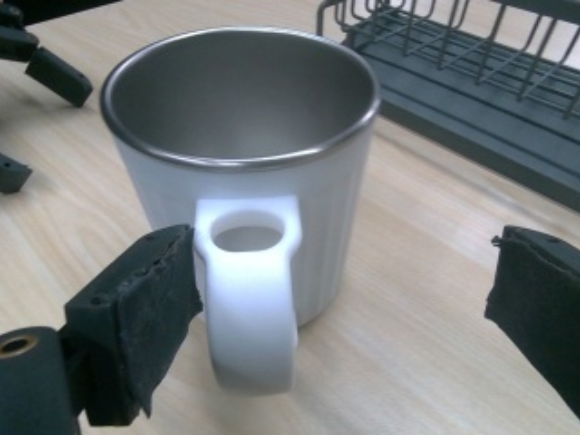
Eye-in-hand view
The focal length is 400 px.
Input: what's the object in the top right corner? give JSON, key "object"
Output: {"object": "dark wire rack"}
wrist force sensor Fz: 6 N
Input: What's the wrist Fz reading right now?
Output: The wrist Fz reading is 6 N.
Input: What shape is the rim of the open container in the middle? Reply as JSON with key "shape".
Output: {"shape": "round"}
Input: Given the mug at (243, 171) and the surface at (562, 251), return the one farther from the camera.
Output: the mug at (243, 171)
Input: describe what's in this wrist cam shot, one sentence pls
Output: A white mug with a metal interior sits on a light wood-look surface between two black gripper fingers, with a dark wire rack behind it.
